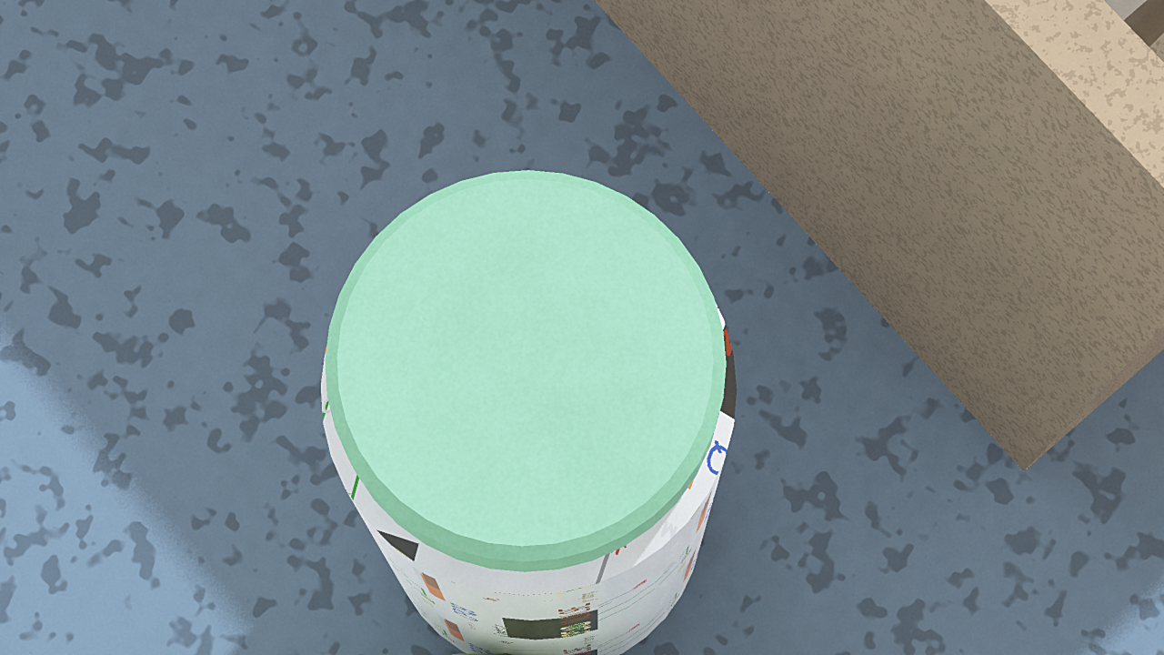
Measured from the camera, the farther of the jar at x=531, y=411 and the point at x=1074, y=548 is the point at x=1074, y=548.
From the viewpoint of this photo, the point at x=336, y=490 is 508 millimetres away.
The distance from the camera to the point at x=687, y=428 is 359 millimetres.
The point at x=616, y=246 appears at a camera distance of 365 millimetres.
